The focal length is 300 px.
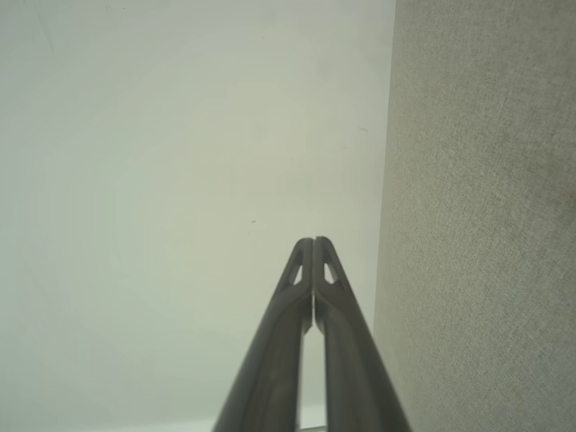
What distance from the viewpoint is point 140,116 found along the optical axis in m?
0.423

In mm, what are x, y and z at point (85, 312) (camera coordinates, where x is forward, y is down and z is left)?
(547, 171, 354)

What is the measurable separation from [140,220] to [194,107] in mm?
190

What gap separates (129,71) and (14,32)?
145 millimetres

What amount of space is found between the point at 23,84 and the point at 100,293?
12.59 inches

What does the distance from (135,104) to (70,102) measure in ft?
0.267

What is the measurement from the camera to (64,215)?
48.3 centimetres

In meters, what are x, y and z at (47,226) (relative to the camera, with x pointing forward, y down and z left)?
(0.490, 0.017, 0.367)

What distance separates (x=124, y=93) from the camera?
414mm

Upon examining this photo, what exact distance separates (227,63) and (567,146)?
391mm

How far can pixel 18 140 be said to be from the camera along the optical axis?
450 millimetres

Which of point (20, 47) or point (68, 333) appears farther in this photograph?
point (68, 333)

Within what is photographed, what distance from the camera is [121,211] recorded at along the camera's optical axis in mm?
474

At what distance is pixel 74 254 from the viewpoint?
50.3 centimetres

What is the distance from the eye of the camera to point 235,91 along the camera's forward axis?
0.422 m

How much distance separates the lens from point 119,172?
45.0cm

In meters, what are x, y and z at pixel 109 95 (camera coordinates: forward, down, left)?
(0.413, -0.153, 0.225)

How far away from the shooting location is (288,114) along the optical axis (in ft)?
1.441

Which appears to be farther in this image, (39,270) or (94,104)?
(39,270)

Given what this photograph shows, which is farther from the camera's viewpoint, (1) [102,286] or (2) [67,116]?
(1) [102,286]

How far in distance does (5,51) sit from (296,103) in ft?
1.203
